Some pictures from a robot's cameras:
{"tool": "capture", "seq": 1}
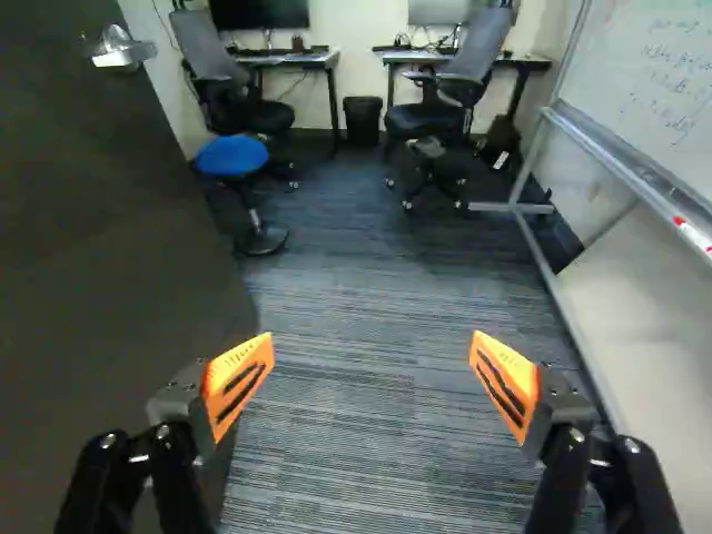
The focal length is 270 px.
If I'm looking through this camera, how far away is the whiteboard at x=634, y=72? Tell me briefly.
The whiteboard at x=634, y=72 sits about 82.2 centimetres away.
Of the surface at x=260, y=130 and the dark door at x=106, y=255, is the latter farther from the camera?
no
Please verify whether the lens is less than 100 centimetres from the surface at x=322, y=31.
no
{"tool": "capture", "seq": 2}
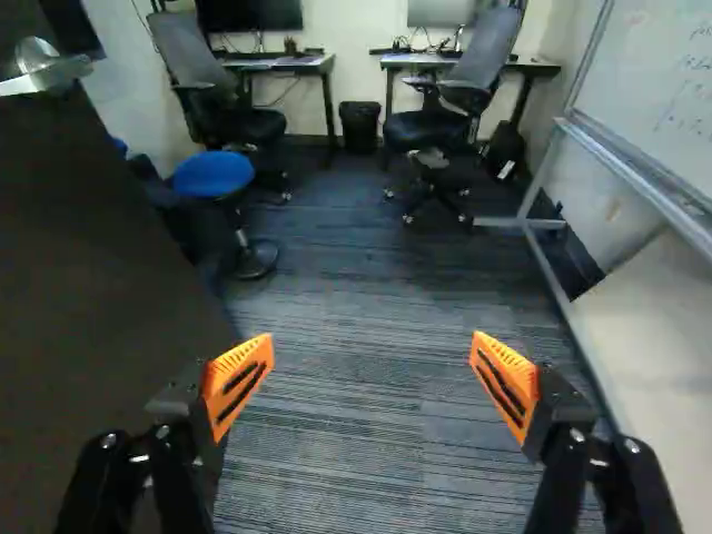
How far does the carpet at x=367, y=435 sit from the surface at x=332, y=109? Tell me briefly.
About 261.7 centimetres apart.
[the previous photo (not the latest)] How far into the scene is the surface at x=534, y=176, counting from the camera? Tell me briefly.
The camera is 206.8 centimetres from the surface at x=534, y=176.
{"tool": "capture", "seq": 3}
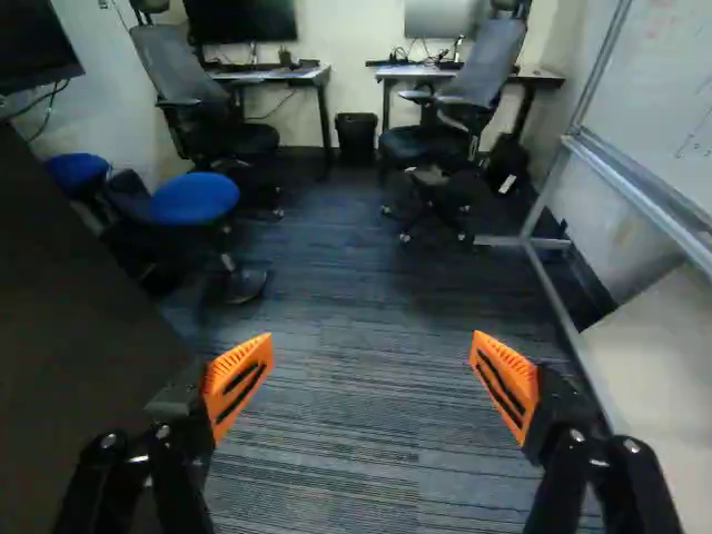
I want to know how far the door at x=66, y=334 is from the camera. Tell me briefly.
It's roughly 45.2 centimetres from the lens.
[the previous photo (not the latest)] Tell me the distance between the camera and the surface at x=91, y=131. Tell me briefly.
It's 47.1 centimetres away.
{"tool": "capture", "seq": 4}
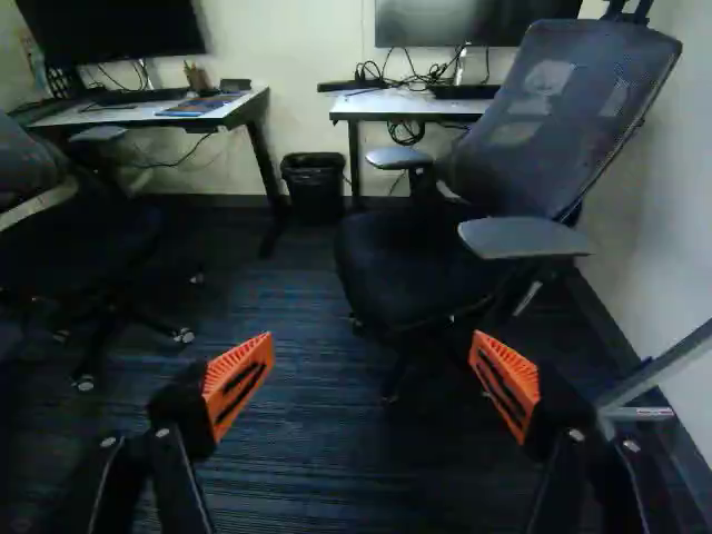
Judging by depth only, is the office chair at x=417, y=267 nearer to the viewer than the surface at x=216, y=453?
yes
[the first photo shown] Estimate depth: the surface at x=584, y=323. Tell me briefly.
About 111.9 centimetres.
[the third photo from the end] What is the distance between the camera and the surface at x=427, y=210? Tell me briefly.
It's about 186.3 centimetres away.
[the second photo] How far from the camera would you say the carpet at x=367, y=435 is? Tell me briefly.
It's about 90.8 centimetres away.
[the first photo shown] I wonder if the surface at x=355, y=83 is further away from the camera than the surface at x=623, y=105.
yes
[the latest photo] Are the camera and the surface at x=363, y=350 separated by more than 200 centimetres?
no
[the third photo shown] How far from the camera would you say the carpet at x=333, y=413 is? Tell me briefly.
Estimated at 97.7 centimetres.
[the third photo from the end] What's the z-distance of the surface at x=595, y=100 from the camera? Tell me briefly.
It's 103.1 centimetres away.
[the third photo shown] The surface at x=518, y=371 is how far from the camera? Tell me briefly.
Close to 13.5 centimetres.
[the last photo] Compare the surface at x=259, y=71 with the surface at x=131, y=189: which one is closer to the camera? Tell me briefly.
It's the surface at x=259, y=71.
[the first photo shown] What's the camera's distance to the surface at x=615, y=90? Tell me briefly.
That's 91.0 centimetres.
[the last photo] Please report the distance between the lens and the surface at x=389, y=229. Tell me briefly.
Roughly 83.4 centimetres.
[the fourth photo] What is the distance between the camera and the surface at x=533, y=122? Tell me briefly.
61.1 centimetres, roughly.
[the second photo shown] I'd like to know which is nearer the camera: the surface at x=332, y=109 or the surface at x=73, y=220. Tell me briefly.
The surface at x=73, y=220 is closer.
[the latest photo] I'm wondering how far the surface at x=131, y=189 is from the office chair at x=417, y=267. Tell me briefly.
I get 212.1 centimetres.
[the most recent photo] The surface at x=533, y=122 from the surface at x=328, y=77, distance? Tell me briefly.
Roughly 117.6 centimetres.
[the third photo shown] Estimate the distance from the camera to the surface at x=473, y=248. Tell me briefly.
Somewhere near 161.6 centimetres.
